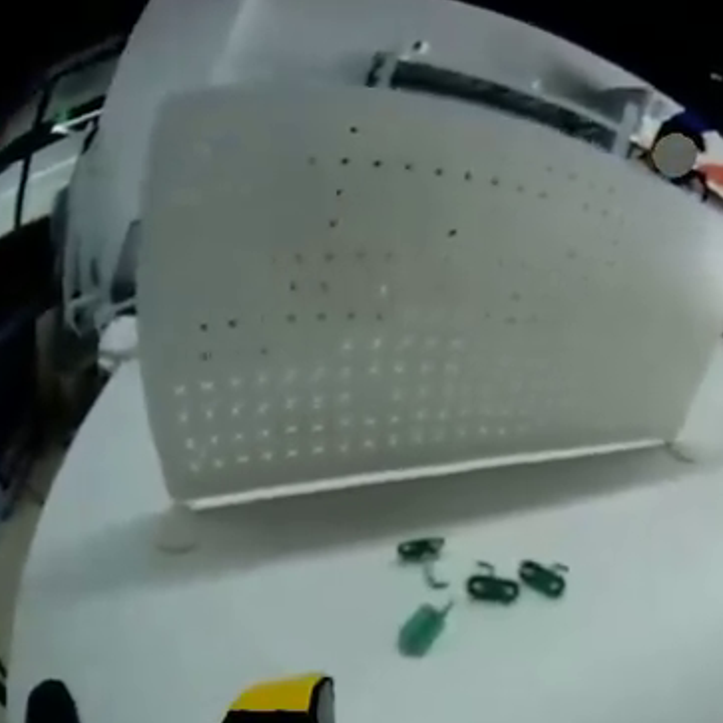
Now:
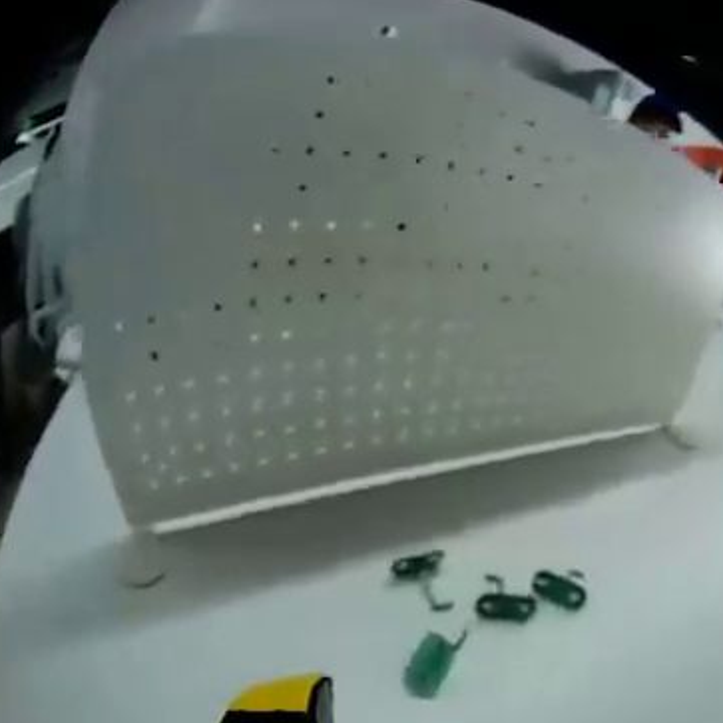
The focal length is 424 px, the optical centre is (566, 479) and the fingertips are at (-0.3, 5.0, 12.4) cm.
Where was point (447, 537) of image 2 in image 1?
[451, 528]
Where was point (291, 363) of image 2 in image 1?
[321, 370]
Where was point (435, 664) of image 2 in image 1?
[425, 628]
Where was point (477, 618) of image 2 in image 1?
[467, 596]
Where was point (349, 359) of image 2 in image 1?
[371, 369]
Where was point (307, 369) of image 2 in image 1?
[335, 376]
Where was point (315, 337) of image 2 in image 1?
[342, 349]
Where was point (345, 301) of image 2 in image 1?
[369, 320]
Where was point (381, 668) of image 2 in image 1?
[380, 636]
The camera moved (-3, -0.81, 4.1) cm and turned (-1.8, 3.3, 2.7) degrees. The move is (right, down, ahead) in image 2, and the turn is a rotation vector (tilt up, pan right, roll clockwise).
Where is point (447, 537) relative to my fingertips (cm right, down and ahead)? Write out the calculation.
Match in image 1: (451, 528)
Lens distortion: small
Corrected for the turn = (451, 528) rotated by (1.8, -3.3, -2.7) degrees = (427, 521)
Shift in x = 427 - 447 = -20 px
Pixels from centre = 427 - 566 = -139 px
Depth = (focal length * move right - pixels from centre * move ahead) / shift = (424 * (-3) - (-139) * 4.1) / (-20) = (-1272 - (-569.9)) / (-20) = -702.1 / (-20) = 35.1 cm
Right of the camera ≈ -10.1 cm
Down from the camera ≈ 4.9 cm
Offset = (right, down, depth) - fingertips = (-10.1, 4.9, 35.1) - (-0.3, 5.0, 12.4) = (-9.8, -0.1, 22.7) cm
Between the fingers? no
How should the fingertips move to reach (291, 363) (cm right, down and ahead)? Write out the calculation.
Match in image 1: (321, 370)
Lens distortion: too large to triangulate
Estimated depth ≈ 25.1 cm
Right of the camera ≈ -19.8 cm
Down from the camera ≈ -8.4 cm
Offset = (right, down, depth) - fingertips = (-19.8, -8.4, 25.1) - (-0.3, 5.0, 12.4) = (-19.5, -13.4, 12.7) cm
Between the fingers? no
